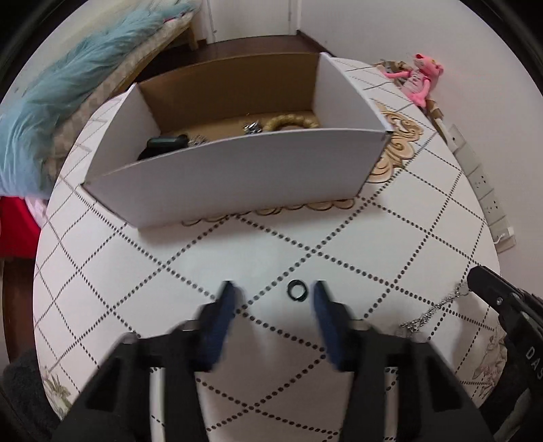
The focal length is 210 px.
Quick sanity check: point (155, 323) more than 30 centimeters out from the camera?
No
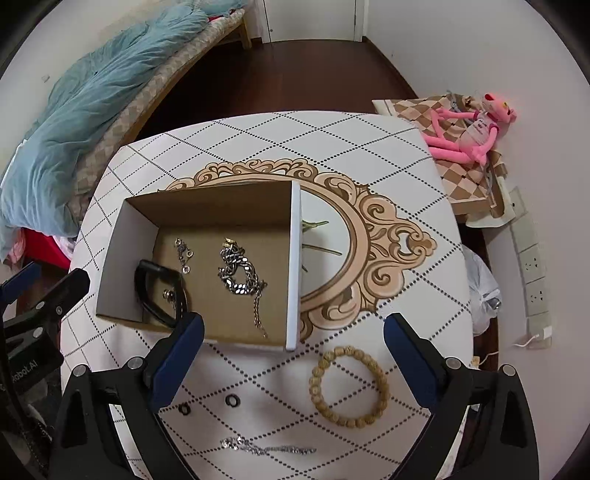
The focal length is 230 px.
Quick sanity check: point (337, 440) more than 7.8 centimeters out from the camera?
Yes
